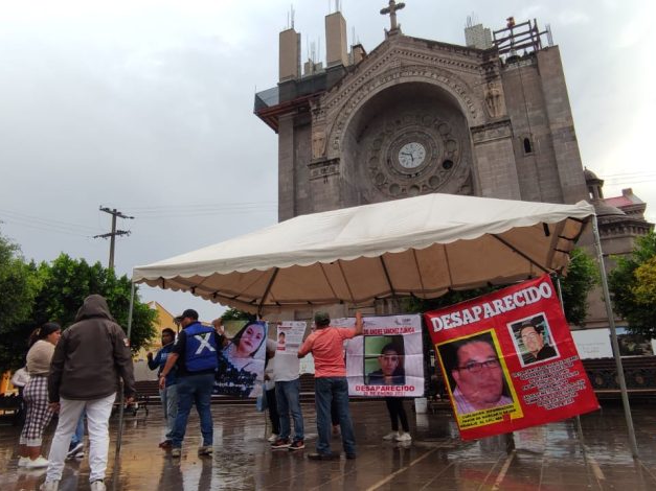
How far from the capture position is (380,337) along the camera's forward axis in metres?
7.73

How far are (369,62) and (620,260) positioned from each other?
19.2 m

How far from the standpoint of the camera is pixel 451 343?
6.15 m

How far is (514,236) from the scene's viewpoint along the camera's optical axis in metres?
7.98

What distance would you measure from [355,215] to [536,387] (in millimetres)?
3706

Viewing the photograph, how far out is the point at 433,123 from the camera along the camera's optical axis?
29106mm

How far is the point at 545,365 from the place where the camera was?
18.3 feet

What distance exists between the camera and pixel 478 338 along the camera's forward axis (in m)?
5.98

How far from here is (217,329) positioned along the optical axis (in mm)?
8349

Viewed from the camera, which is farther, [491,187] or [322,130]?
[322,130]

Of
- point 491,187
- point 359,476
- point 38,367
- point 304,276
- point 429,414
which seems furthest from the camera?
point 491,187

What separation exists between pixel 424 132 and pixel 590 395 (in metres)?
25.7

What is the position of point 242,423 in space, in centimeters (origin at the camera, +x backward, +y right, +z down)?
(-1216, -221, 461)

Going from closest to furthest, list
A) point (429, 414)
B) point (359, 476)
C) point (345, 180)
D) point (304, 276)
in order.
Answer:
point (359, 476), point (304, 276), point (429, 414), point (345, 180)

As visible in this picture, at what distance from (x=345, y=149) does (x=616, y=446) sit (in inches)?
977

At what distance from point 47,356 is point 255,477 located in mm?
3501

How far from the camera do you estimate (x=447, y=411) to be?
12.4 metres

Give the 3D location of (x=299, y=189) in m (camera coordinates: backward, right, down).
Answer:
(-31.16, -1.87, -3.71)

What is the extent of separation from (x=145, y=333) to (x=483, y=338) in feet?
67.3

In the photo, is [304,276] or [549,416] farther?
[304,276]

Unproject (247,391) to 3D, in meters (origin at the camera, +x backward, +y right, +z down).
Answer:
(-8.10, -1.38, 2.51)

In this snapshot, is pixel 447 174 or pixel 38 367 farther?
pixel 447 174

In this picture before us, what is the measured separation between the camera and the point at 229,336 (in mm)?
8644
